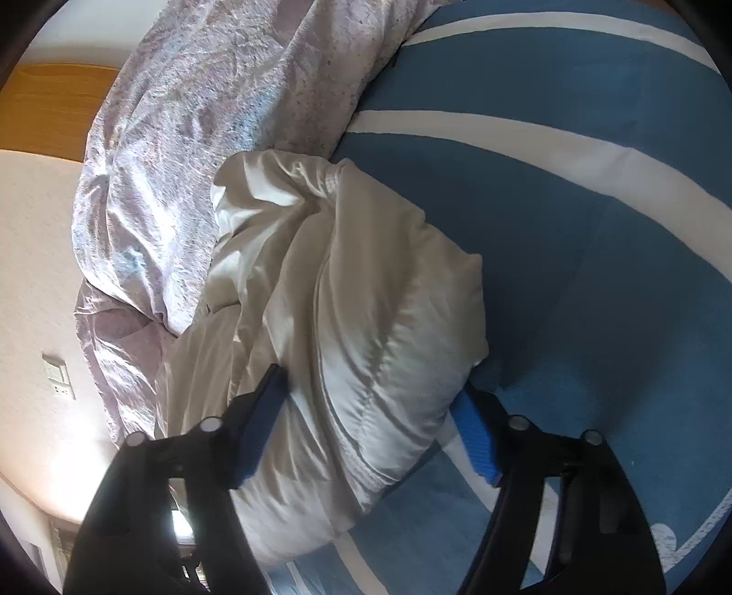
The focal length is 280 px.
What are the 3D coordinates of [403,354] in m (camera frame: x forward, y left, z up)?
(0.086, -0.012, -0.018)

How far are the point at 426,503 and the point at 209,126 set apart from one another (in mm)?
309

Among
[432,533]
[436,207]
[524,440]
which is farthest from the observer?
[436,207]

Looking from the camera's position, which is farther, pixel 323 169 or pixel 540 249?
pixel 323 169

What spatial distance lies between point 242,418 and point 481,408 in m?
0.076

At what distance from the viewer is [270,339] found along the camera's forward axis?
0.116 meters

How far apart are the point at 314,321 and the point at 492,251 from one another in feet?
0.239

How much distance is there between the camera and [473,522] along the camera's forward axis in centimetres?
7.3

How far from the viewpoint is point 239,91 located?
18.1 centimetres

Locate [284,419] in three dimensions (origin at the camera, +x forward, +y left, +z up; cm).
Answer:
(10.3, 3.3, -4.9)

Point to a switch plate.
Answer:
[56,375]

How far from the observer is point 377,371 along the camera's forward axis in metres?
0.088

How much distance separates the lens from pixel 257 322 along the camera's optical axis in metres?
0.126

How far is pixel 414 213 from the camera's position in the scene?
104mm

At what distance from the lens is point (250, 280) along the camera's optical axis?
0.133 meters

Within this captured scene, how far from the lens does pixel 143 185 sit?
0.208m

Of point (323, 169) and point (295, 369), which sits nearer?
point (295, 369)

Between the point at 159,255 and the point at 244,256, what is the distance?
0.218 meters
